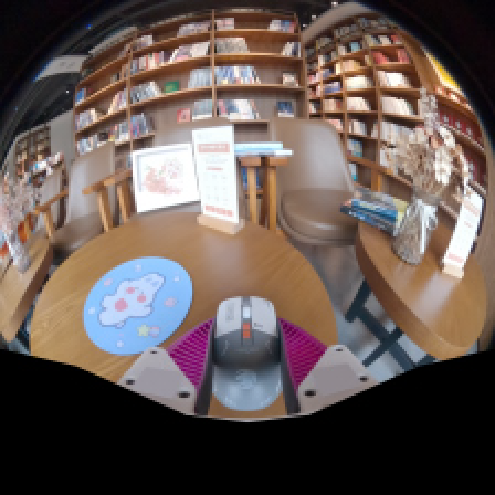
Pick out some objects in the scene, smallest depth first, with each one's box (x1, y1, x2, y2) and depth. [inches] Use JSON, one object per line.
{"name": "round blue mouse pad", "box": [84, 256, 192, 356], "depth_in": 9.5}
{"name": "white sign with wooden base", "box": [192, 126, 245, 234], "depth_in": 13.5}
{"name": "book", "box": [340, 201, 398, 236], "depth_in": 16.8}
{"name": "book", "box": [351, 188, 409, 221], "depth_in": 17.5}
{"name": "white picture frame", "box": [130, 144, 201, 212], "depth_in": 30.1}
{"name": "brown leather chair", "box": [122, 113, 247, 219], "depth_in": 33.5}
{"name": "brown leather chair", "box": [270, 117, 358, 245], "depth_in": 37.8}
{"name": "book", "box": [276, 102, 294, 117], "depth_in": 60.6}
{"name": "book", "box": [177, 108, 192, 124], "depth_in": 61.5}

